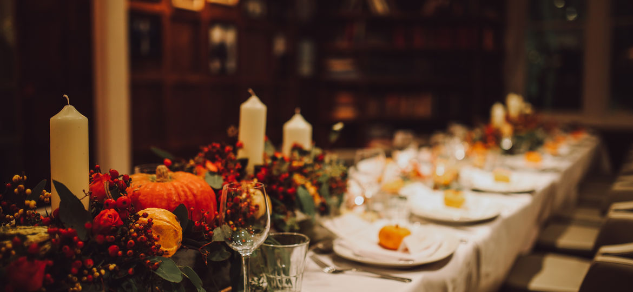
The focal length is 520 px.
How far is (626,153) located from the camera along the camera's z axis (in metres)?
5.91

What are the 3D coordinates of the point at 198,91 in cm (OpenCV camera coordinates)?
(-104, -48, 462)

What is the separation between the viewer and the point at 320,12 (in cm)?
570

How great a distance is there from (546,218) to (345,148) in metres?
3.66

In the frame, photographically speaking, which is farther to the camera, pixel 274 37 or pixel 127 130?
pixel 274 37

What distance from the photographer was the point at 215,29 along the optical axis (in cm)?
469

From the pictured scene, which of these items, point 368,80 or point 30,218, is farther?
point 368,80

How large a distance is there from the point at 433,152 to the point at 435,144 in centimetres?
58

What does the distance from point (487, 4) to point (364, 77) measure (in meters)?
1.86

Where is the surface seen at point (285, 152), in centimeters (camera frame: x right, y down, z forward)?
(-9, 2, 156)

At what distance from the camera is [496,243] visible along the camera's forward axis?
1593 mm

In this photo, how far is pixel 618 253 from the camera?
142 centimetres

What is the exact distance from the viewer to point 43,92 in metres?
3.71

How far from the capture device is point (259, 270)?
3.32ft

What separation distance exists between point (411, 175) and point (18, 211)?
1.72m

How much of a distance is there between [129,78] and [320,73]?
2.32m

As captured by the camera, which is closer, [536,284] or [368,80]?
[536,284]

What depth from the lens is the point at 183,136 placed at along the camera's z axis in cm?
453

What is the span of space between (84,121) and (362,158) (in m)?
1.13

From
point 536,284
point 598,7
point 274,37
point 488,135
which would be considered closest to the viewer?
point 536,284

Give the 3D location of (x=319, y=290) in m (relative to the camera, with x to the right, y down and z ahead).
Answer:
(0.01, 0.29, 1.05)

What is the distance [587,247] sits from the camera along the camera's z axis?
7.72ft

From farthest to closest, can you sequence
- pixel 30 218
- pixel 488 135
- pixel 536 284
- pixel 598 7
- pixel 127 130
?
1. pixel 598 7
2. pixel 127 130
3. pixel 488 135
4. pixel 536 284
5. pixel 30 218
